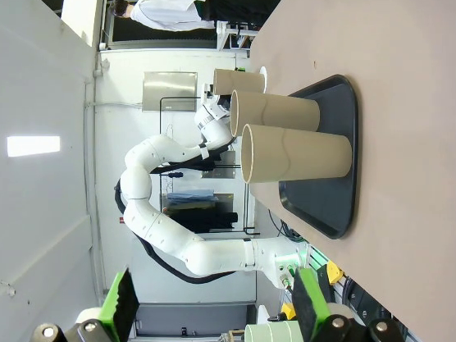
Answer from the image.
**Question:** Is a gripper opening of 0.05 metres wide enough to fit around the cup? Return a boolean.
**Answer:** false

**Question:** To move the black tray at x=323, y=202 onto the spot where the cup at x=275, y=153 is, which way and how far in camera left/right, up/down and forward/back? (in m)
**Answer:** 0.115 metres left, then 0.070 metres up, then 0.119 metres back

